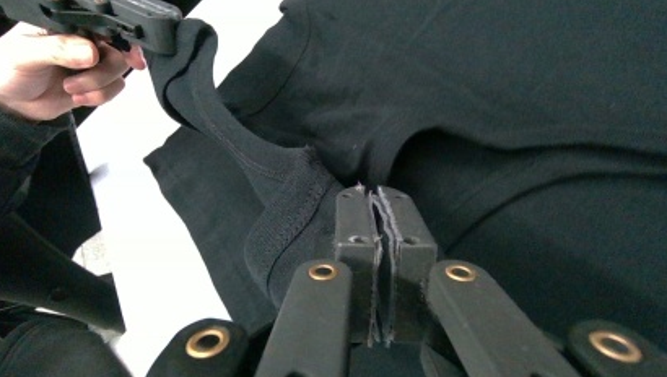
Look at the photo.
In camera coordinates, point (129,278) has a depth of 27.5 cm.
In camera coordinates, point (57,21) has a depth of 21.3 cm.
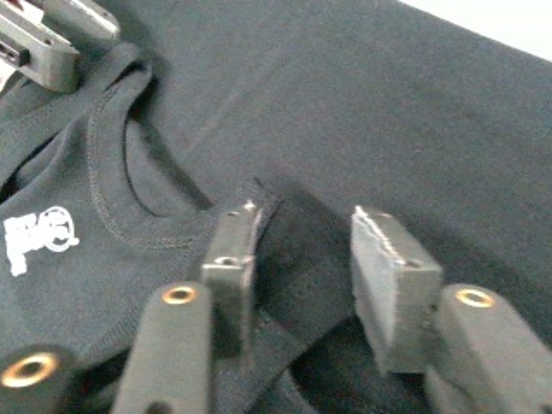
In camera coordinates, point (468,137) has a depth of 12.2 cm.
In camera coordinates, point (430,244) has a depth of 11.4 cm.
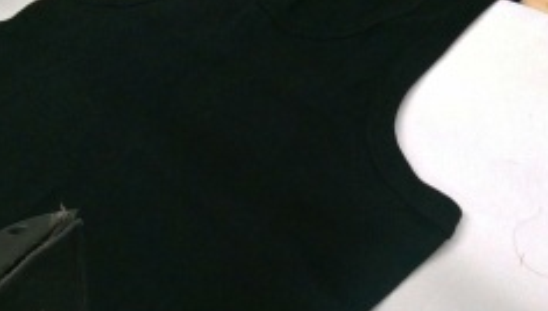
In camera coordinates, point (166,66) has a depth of 34.3 cm.
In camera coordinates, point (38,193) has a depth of 27.9 cm.
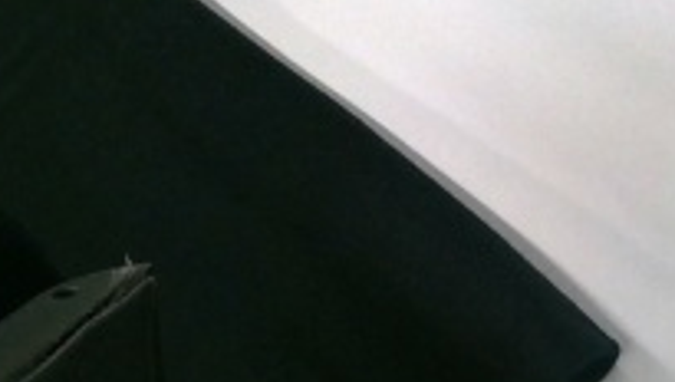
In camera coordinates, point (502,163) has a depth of 15.8 cm.
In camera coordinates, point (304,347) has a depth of 14.8 cm.
